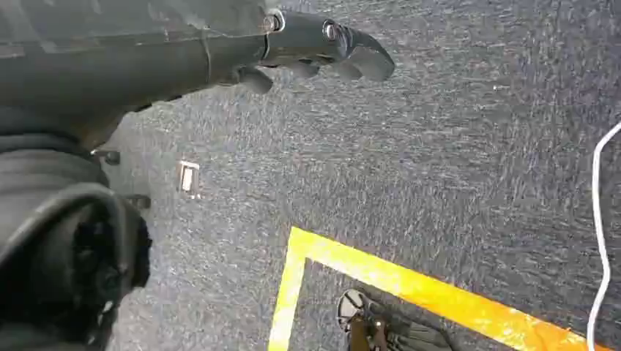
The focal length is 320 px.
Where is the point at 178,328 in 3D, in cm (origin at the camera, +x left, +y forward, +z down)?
(45.8, 103.7, 50.7)

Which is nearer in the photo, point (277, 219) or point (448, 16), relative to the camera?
point (448, 16)

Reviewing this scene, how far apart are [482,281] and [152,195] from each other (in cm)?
112.0

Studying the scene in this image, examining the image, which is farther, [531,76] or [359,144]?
[359,144]

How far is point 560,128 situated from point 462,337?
37.0 cm

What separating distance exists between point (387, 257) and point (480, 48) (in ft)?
1.360

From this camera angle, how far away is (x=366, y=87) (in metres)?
0.662

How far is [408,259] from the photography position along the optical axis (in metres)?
0.589

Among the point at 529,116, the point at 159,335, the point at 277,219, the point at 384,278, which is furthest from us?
the point at 159,335

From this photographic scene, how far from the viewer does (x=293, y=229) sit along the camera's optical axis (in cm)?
76.1

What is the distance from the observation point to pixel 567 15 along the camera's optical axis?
0.471 meters

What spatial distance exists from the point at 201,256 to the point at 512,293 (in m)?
0.831

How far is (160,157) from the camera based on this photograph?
3.804 ft

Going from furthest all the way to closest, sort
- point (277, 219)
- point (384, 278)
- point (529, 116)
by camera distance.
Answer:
1. point (277, 219)
2. point (384, 278)
3. point (529, 116)

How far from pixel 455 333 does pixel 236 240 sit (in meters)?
0.586

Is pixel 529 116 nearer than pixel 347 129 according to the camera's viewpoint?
Yes

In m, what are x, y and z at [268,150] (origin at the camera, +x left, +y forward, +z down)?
(0.123, 0.822, -0.070)

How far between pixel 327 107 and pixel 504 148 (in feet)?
1.205

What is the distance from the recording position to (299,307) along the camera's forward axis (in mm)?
741

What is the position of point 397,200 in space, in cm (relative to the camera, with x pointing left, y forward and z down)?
(-15.9, 61.0, 4.6)

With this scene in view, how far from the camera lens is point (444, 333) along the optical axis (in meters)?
0.539

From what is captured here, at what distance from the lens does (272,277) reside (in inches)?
31.35

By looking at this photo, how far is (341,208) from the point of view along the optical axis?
684 millimetres
